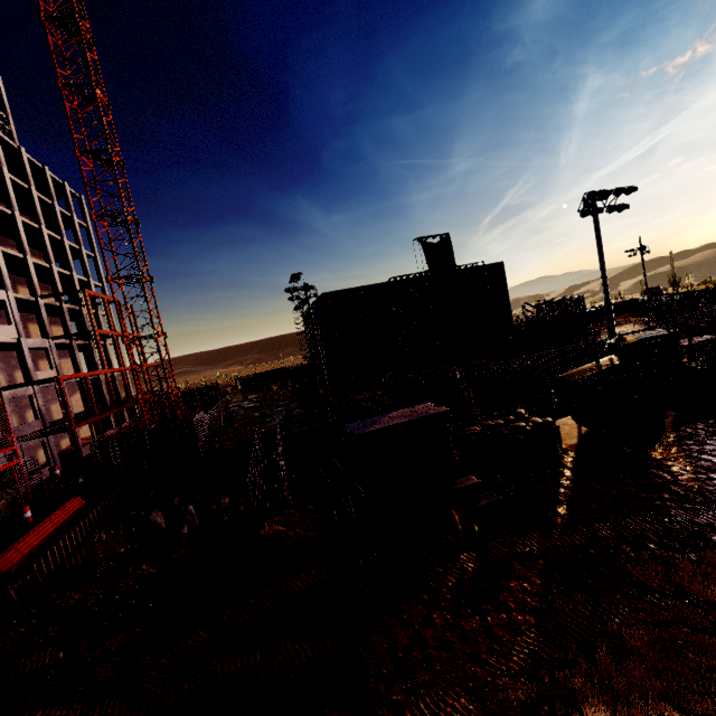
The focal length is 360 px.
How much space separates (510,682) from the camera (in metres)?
6.54

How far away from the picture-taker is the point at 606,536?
32.1 feet

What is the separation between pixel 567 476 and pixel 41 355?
49691 millimetres

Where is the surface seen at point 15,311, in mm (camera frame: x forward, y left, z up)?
(30000, 28734, 3891)

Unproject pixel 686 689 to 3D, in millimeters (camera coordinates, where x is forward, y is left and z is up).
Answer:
(5898, -5410, -5465)

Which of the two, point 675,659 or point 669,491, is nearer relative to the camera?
point 675,659

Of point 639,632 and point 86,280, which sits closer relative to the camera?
point 639,632

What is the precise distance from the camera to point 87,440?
4253 centimetres

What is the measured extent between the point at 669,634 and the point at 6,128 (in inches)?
2454

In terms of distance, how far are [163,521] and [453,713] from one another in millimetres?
22489

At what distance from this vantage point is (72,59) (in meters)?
29.8

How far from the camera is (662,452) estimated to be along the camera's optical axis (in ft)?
44.9

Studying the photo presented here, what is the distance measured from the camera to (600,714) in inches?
222

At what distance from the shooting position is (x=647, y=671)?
20.7 feet

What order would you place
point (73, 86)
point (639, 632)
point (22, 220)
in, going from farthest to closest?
1. point (22, 220)
2. point (73, 86)
3. point (639, 632)

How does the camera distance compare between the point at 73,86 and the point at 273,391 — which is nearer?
the point at 73,86

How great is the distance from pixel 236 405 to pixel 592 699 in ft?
156

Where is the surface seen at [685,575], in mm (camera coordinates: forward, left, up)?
(7867, -7191, -4782)

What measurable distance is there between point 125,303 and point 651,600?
34.5 meters

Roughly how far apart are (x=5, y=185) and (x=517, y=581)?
158 feet

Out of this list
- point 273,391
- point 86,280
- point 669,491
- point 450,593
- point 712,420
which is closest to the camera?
point 450,593

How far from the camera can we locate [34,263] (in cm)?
3516

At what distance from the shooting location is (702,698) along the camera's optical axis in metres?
5.77
